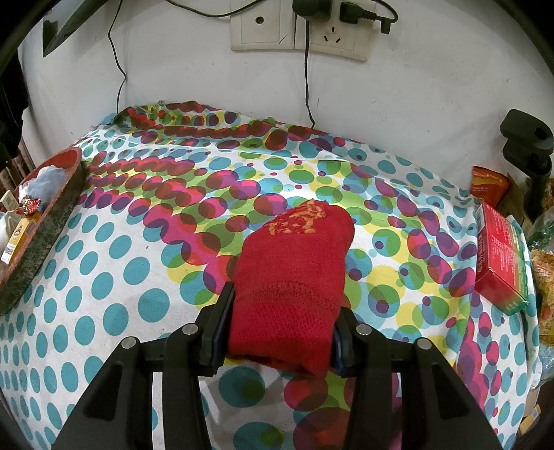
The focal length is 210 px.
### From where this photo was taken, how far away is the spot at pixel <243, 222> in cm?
I'd say 16.3 cm.

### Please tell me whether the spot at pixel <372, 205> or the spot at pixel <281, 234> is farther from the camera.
That's the spot at pixel <372, 205>.

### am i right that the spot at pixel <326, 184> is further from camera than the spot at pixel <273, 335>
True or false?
true

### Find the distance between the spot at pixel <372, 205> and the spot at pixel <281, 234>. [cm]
I'd say 12.0 cm.

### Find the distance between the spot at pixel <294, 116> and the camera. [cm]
25.1 cm from the camera.

